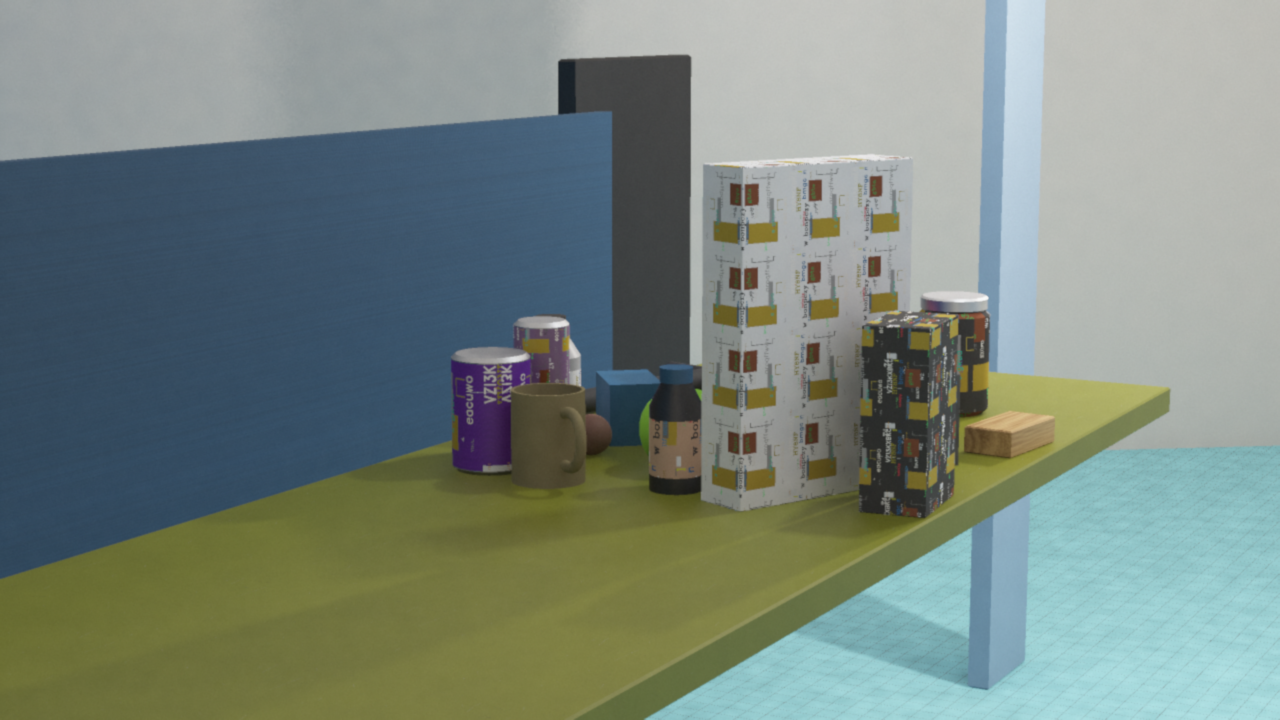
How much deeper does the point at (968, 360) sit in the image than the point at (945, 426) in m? 0.4
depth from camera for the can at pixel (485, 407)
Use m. 2.0
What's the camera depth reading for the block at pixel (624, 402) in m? 2.1
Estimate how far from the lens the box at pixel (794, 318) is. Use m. 1.8
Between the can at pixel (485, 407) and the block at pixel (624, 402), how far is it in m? 0.2
